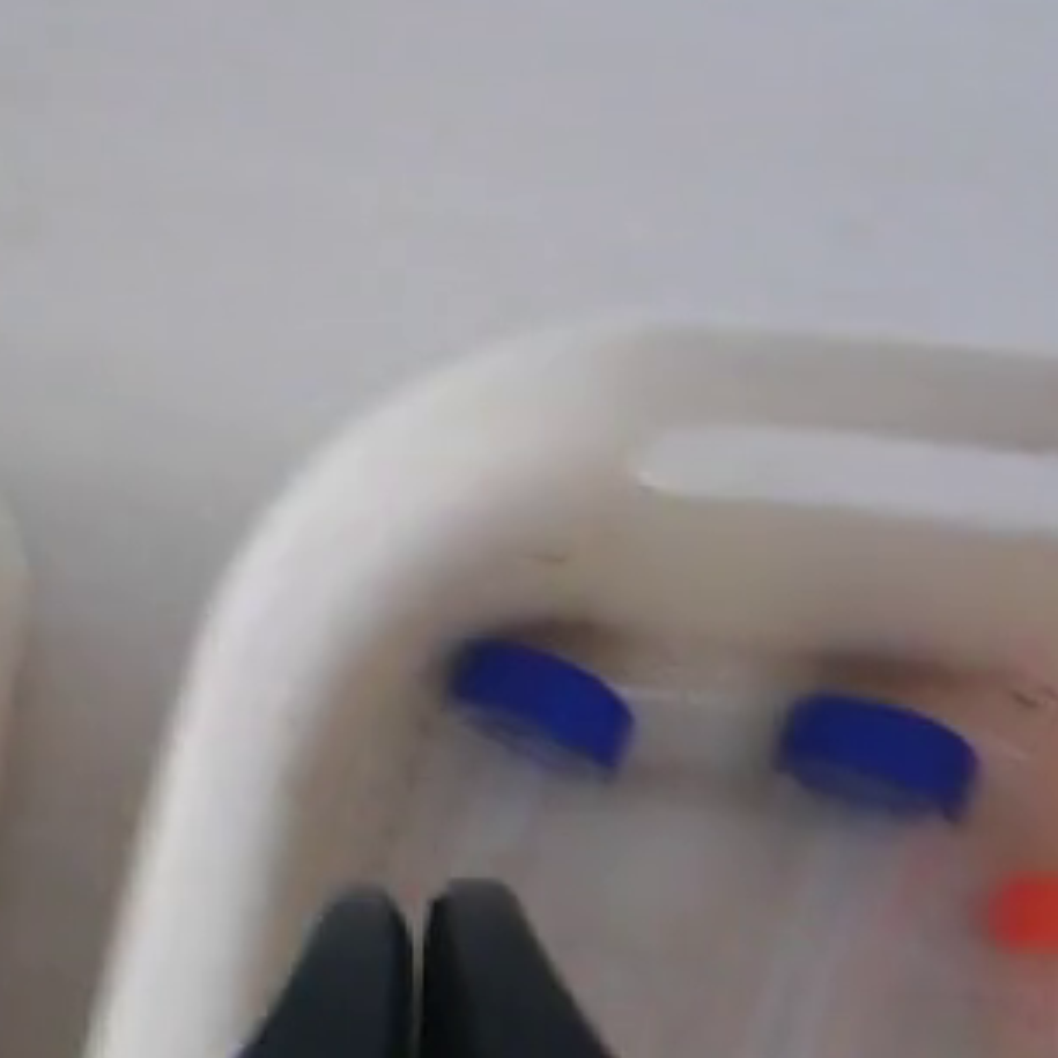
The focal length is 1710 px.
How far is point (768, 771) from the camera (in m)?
0.32
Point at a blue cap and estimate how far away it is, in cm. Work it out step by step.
Pixel: (535, 702)
Opposite edges: (457, 659), (630, 746)
Size in pixels = sqrt((630 - 457)^2 + (746 - 659)^2) = 194 px
Real size ≈ 3.5 cm
Distance = focal length * real size / size in pixels = 1710 * 3.5 / 194 = 30.9 cm
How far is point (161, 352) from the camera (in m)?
0.35
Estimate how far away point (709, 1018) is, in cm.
31.1
